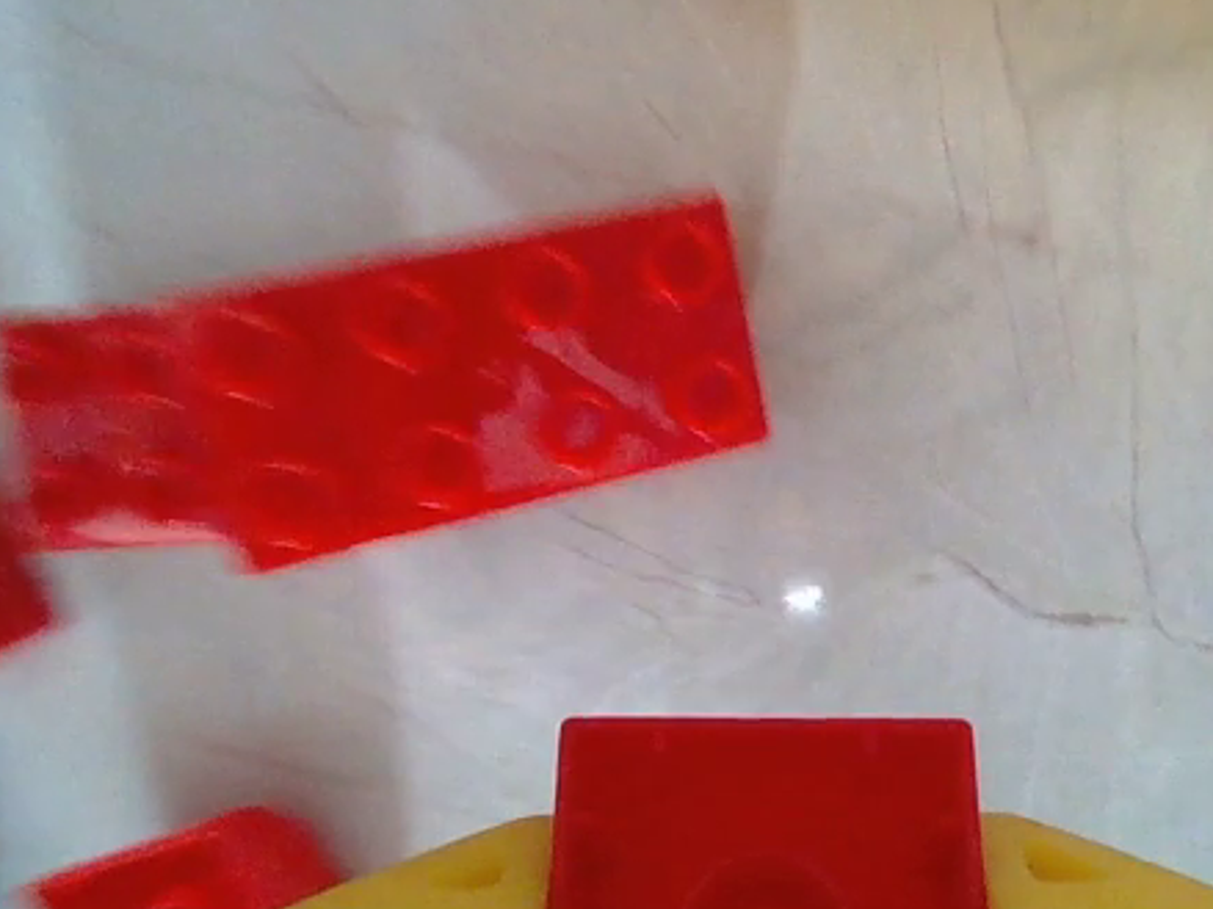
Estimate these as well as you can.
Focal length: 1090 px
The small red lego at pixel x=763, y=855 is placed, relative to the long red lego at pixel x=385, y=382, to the right in this shot.
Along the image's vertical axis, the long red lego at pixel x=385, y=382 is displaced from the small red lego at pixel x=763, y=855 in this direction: up.
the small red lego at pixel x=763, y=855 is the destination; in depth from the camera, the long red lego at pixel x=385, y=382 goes closer
